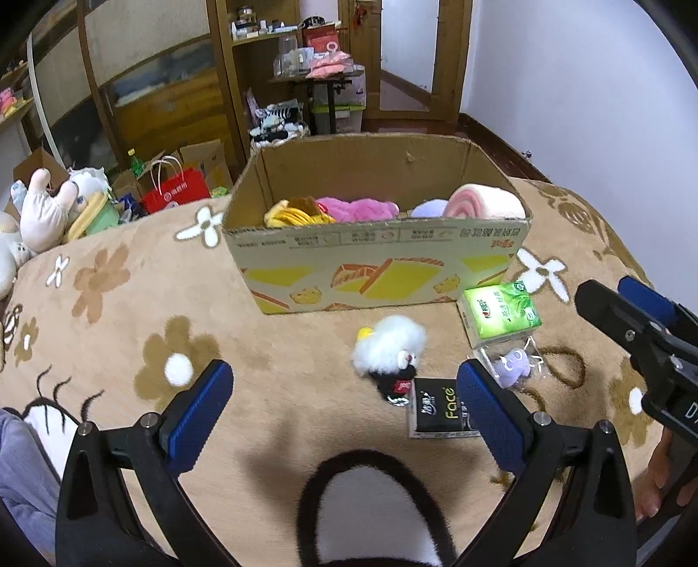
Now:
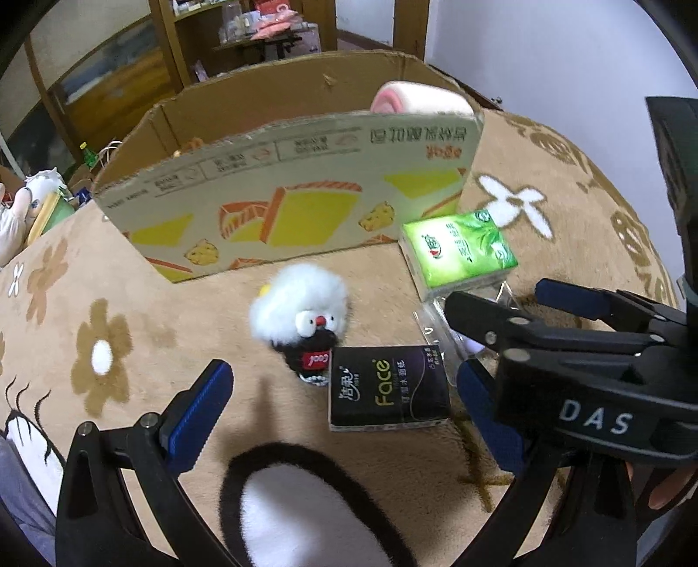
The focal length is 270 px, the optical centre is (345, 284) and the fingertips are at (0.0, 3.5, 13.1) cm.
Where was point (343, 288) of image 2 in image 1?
[424, 336]
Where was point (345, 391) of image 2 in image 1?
[426, 408]
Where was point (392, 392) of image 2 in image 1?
[456, 410]
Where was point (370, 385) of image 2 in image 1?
[442, 404]
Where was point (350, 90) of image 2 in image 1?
[425, 167]
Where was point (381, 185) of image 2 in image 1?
[457, 263]
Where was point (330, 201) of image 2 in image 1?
[420, 271]
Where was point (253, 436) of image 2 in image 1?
[341, 445]
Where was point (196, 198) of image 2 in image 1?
[323, 255]
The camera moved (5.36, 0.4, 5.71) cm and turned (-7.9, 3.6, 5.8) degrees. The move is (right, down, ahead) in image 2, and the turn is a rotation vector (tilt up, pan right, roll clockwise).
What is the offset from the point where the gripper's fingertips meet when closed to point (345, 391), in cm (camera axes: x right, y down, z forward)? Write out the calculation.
Match in image 1: (426, 408)
Lens distortion: too large to triangulate
Estimated depth ≈ 12.9 cm
Right of the camera ≈ 0.0 cm
Down from the camera ≈ 5.4 cm
From the fingertips = (right, down, depth) - fingertips = (0.0, 5.4, 12.9) - (0.0, 3.5, 13.1) = (0.0, 1.9, -0.2) cm
Between the fingers? no
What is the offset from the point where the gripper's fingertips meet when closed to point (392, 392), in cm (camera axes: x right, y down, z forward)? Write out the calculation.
Match in image 1: (456, 410)
Lens distortion: too large to triangulate
Estimated depth ≈ 12.8 cm
Right of the camera ≈ 2.4 cm
Down from the camera ≈ 5.5 cm
From the fingertips = (right, down, depth) - fingertips = (2.4, 5.5, 12.8) - (0.0, 3.5, 13.1) = (2.4, 2.0, -0.3) cm
Between the fingers? no
